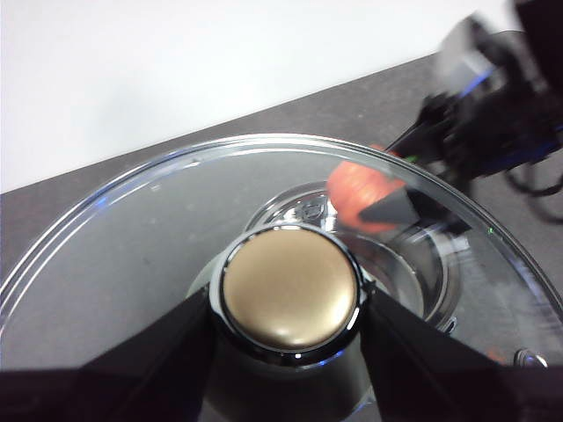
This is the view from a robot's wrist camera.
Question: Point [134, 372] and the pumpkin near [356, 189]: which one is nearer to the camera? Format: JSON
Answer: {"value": "point [134, 372]"}

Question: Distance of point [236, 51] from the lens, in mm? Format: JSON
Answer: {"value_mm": 783}

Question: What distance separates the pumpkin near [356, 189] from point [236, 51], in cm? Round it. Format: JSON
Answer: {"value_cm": 66}

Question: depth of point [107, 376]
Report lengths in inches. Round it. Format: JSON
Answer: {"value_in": 3}

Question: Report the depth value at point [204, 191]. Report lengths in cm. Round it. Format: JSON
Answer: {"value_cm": 21}

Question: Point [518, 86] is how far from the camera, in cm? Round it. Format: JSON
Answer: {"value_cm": 24}

